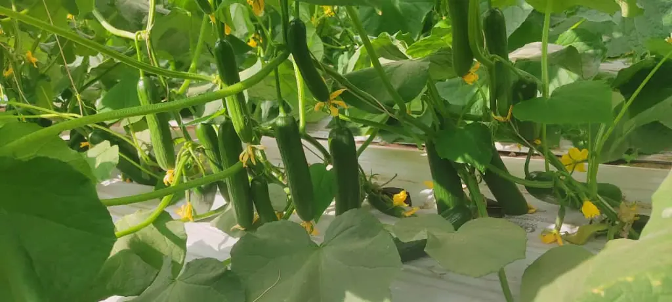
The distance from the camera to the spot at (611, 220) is 36.0 in.
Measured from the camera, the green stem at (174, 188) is 32.3 in away.
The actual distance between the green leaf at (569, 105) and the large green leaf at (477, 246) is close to 8.4 in.
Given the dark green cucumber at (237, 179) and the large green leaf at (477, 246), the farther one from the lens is the dark green cucumber.
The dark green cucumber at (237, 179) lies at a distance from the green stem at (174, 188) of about 5.0 in.
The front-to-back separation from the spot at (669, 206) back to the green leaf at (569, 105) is 8.6 in.
